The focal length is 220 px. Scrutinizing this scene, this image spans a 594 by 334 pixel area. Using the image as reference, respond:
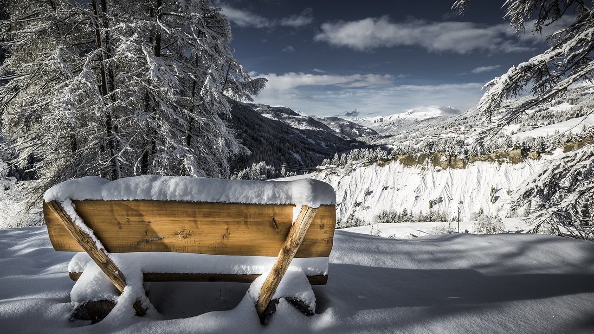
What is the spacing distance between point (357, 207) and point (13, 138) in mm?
59079

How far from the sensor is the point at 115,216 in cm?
157

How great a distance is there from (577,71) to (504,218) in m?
48.2

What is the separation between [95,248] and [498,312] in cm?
342

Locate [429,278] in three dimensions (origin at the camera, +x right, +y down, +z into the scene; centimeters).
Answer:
(166, 140, 279)

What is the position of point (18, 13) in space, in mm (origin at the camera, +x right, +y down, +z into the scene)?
(-6852, -3771, 5469)

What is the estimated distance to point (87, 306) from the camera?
5.48 ft

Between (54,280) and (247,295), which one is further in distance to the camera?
(54,280)

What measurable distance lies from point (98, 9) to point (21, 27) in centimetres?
214

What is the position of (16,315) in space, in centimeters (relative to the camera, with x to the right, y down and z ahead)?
(-200, 106, 159)

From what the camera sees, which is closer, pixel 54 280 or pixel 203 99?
pixel 54 280

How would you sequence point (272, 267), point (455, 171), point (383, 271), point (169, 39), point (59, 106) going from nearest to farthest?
1. point (272, 267)
2. point (383, 271)
3. point (59, 106)
4. point (169, 39)
5. point (455, 171)

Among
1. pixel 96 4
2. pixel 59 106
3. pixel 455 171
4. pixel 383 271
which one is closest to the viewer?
pixel 383 271

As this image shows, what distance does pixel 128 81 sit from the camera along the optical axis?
5.50 meters

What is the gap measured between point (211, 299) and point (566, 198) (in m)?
6.26

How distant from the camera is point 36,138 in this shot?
6000mm

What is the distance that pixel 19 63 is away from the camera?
220 inches

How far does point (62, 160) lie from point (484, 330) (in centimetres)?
884

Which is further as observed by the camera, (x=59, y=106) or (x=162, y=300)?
(x=59, y=106)

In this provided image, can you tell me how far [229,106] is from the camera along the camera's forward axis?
6715 millimetres

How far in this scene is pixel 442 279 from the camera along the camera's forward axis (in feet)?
9.18

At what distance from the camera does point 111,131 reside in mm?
5383

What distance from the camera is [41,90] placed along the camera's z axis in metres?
5.14
